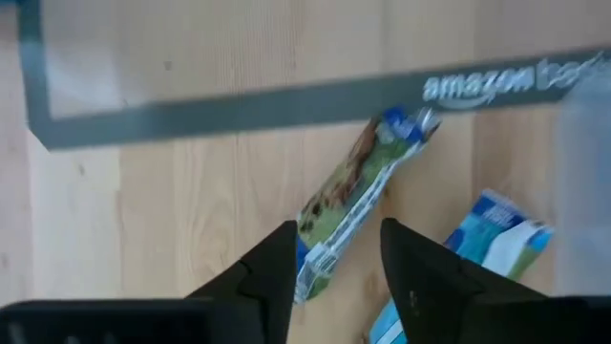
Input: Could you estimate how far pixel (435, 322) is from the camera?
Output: The camera is 7.0 centimeters from pixel (435, 322).
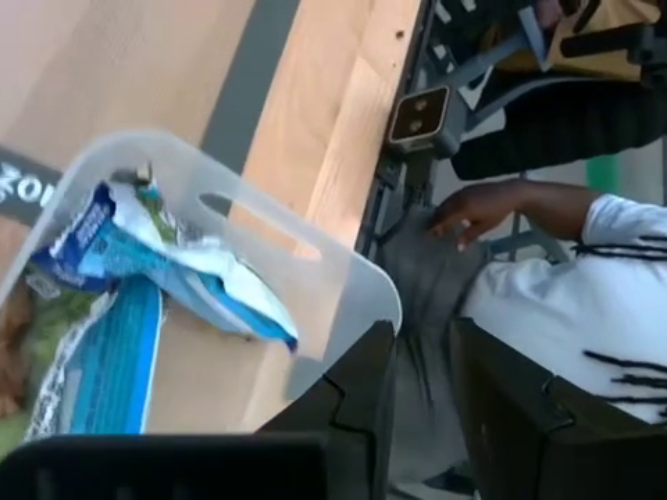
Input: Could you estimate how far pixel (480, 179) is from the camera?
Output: The camera is 125.5 centimeters from pixel (480, 179).
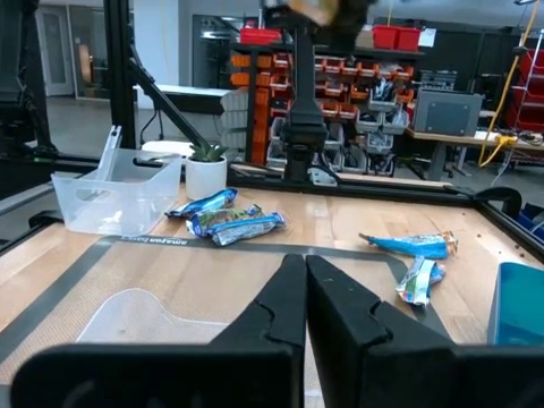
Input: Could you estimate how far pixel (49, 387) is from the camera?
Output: The camera is 3.4 centimeters from pixel (49, 387).
